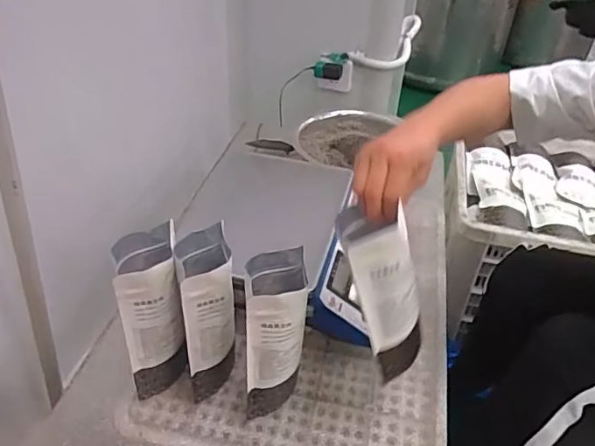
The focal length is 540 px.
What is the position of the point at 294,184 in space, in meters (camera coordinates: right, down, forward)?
(-0.005, -0.066, 0.935)

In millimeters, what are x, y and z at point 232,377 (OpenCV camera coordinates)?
(-86, 204, 708)

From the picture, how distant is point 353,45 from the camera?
120.7cm

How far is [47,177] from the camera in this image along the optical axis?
49.24 inches

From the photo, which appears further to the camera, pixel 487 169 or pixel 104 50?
pixel 487 169

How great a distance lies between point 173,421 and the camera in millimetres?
666

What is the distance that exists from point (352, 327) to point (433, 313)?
164 millimetres

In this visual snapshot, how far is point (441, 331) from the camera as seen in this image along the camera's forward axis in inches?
31.44

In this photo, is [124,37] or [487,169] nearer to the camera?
[124,37]

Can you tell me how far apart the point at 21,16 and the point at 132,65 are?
176mm

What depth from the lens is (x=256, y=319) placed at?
555 mm

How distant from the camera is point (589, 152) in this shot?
3.977 ft

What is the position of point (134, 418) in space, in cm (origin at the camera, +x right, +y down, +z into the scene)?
(-20.1, 24.1, 66.2)

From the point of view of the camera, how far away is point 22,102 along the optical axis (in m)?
1.094

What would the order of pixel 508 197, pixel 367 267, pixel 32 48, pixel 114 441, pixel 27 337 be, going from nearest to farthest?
pixel 367 267, pixel 114 441, pixel 27 337, pixel 32 48, pixel 508 197

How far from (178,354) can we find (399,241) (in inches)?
12.69

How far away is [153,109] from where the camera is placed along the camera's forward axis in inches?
41.95

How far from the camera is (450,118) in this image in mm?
595

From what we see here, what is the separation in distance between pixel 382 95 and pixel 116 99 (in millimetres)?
675

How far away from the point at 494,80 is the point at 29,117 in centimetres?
94.1

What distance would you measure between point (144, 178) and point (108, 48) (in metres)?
0.439

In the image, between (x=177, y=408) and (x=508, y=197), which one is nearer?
(x=177, y=408)

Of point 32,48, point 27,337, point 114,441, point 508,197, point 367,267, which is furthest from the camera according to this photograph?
point 508,197
